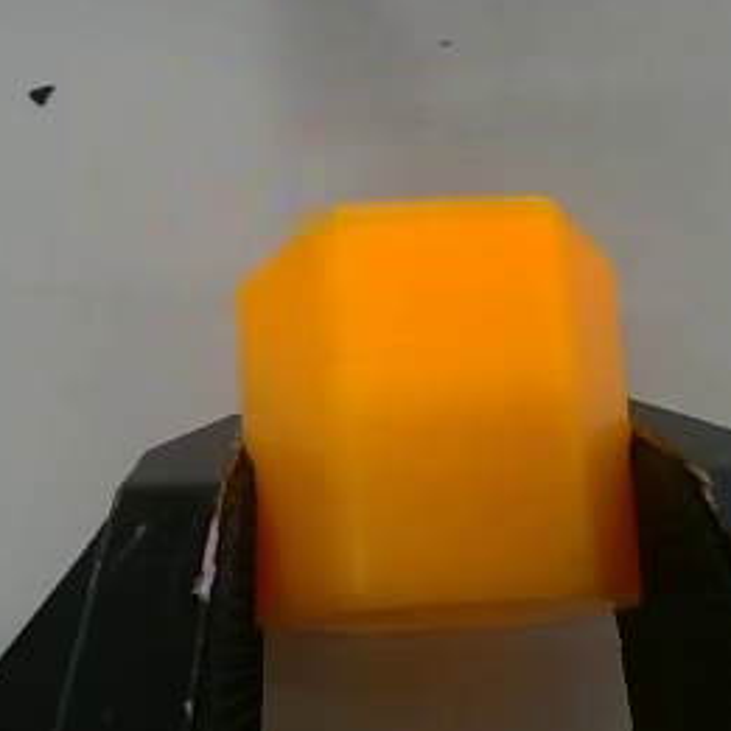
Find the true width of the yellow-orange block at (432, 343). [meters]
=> 0.030
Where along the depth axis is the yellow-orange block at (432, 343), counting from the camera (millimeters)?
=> 79
